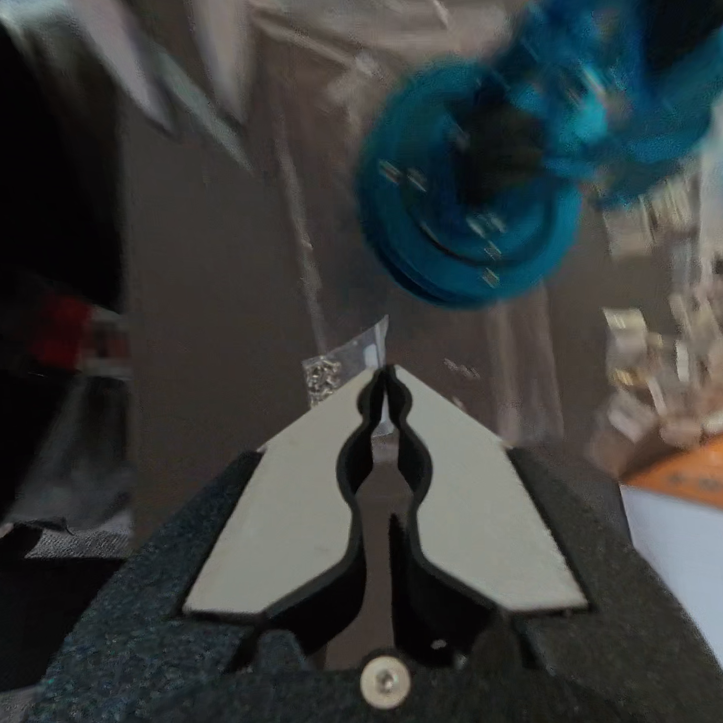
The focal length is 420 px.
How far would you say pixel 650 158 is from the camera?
0.15m

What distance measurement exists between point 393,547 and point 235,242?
0.717ft

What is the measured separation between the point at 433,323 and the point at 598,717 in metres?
0.26

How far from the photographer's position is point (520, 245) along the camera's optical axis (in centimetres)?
22.9

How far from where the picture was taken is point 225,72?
0.15 m

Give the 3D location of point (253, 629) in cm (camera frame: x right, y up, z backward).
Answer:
(-1.5, -3.9, -5.8)

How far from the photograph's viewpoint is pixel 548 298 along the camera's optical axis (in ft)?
1.04

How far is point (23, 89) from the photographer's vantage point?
38.3 centimetres

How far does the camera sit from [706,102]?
124 millimetres

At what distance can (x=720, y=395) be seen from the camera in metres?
0.34

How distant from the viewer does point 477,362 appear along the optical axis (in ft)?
0.98

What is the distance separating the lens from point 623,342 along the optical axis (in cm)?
32.3

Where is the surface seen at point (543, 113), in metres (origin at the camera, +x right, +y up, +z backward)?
(0.065, 0.085, -0.156)

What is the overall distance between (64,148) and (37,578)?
339 mm

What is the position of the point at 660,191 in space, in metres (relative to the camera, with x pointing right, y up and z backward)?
(0.245, 0.134, -0.344)
